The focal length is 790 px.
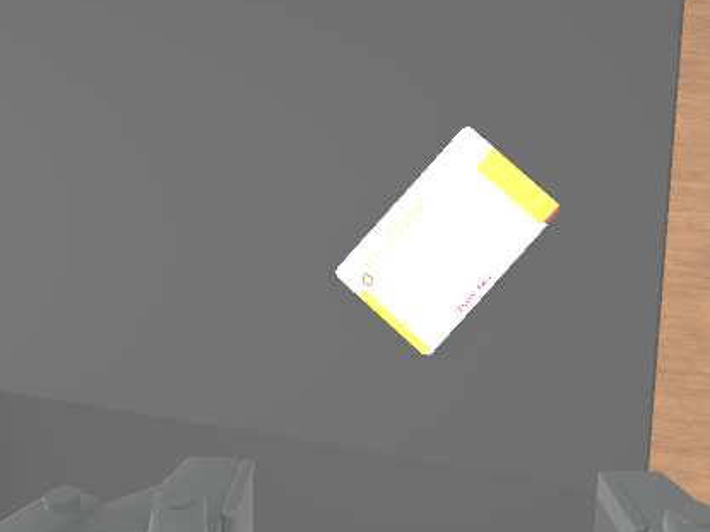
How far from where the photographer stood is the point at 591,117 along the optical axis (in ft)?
1.094

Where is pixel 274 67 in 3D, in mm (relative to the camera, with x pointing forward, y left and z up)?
(344, 35, 87)

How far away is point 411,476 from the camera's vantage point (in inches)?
13.37

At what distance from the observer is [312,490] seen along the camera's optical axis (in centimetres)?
34.3

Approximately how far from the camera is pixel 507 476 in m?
0.337

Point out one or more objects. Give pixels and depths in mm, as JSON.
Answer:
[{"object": "card", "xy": [447, 240], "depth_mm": 337}]

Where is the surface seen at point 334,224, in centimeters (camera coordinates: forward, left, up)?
(34.2, 0.9, 1.8)

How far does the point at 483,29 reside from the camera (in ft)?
1.105

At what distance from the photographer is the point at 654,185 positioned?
33.1 cm

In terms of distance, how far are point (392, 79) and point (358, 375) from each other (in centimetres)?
12.9

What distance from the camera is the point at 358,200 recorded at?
0.341 meters

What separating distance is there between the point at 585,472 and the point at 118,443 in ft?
0.655

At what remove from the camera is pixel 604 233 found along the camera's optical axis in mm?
333
